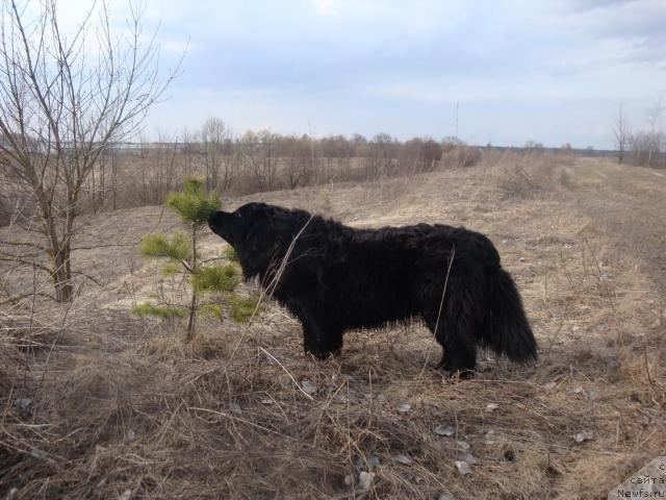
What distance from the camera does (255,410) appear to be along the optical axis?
11.9ft

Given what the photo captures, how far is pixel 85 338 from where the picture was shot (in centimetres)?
430

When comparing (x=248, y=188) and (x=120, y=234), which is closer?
(x=120, y=234)

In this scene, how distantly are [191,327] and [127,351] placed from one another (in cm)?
81

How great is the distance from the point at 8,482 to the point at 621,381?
15.0ft

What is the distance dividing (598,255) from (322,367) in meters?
7.02

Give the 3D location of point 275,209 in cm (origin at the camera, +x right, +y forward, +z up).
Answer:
(-56, 493, 39)

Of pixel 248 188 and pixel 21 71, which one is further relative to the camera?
pixel 248 188

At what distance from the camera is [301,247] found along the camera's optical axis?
4.71 m

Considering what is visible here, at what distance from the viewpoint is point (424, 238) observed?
173 inches

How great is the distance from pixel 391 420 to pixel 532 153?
40926 millimetres

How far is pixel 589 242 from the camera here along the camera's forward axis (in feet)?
33.8

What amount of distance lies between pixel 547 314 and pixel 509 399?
280 cm

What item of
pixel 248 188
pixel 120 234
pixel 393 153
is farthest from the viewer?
pixel 393 153

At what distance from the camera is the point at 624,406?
3.87 metres

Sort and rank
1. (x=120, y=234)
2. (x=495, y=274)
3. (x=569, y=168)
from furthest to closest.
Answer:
(x=569, y=168) → (x=120, y=234) → (x=495, y=274)

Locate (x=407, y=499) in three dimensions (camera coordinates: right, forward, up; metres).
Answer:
(0.42, 2.86, -1.41)

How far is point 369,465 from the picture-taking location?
3090mm

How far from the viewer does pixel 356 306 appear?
182 inches

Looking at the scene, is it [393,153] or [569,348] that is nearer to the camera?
[569,348]

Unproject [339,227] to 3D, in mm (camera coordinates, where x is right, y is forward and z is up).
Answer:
(64, 4809, 213)

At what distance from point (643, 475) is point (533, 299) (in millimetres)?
4314

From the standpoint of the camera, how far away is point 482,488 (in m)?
3.00
